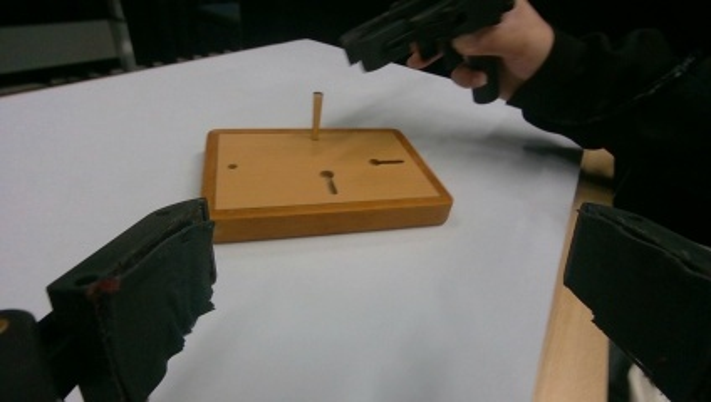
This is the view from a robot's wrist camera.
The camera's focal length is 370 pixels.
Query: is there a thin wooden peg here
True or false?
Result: True
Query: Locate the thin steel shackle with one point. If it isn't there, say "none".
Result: none
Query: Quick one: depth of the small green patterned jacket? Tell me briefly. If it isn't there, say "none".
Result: none
